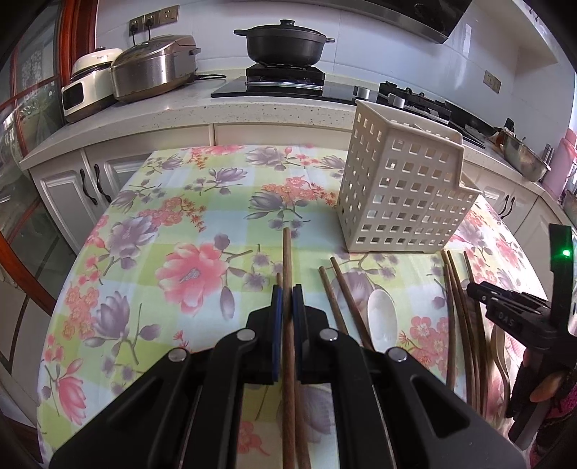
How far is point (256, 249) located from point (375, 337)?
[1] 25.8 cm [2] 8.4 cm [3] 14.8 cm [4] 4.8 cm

[3]

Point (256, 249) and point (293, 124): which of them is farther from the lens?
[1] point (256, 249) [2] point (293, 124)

[2]

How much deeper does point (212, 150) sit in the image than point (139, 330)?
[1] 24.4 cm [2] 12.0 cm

[1]

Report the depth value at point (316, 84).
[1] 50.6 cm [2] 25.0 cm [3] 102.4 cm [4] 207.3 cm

[1]

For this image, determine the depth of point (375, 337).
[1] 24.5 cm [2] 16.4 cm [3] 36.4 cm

[2]

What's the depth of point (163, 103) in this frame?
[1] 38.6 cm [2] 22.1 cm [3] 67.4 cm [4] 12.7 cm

[1]

